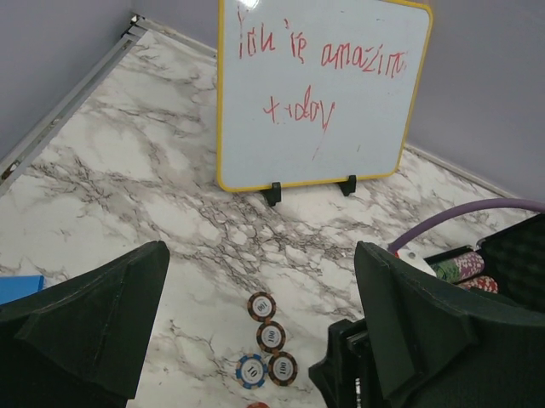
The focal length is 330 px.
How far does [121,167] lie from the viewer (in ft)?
1.557

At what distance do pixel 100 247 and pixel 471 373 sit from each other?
1.424 feet

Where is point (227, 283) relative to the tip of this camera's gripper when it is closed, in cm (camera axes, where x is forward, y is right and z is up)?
(30.0, -5.7, -8.2)

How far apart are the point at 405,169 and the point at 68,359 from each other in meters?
0.704

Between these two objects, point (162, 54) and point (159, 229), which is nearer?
point (159, 229)

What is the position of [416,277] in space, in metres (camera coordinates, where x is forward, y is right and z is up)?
(0.098, 0.042, -0.020)

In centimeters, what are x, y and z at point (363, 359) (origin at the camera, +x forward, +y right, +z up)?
(26.3, 7.0, -12.1)

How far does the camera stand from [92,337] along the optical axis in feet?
0.286

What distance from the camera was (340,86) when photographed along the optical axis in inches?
19.68

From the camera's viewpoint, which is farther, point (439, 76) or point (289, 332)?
point (439, 76)

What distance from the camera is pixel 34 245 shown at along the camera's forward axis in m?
0.389

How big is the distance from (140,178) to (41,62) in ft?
0.687

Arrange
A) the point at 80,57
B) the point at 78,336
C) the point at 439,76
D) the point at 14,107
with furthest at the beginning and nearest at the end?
the point at 439,76
the point at 80,57
the point at 14,107
the point at 78,336

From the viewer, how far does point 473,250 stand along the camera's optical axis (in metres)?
0.589

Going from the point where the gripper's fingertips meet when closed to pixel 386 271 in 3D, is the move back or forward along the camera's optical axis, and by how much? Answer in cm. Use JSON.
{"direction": "back", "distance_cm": 4.1}

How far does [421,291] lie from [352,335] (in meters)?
0.205

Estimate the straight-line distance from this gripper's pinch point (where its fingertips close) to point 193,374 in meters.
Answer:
0.305

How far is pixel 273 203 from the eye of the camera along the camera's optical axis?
20.56 inches

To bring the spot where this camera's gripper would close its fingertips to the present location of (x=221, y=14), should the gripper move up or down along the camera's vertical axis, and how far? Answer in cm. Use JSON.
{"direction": "up", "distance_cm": 24.8}

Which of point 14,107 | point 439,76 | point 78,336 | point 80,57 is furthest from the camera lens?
point 439,76

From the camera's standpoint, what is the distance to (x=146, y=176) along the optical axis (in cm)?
48.2

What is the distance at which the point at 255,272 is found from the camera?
46.9cm

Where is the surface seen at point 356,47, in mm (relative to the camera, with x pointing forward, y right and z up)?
(485, 119, 236)

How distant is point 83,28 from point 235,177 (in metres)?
0.348

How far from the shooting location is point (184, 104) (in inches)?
22.42

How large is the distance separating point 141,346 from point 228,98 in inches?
14.63
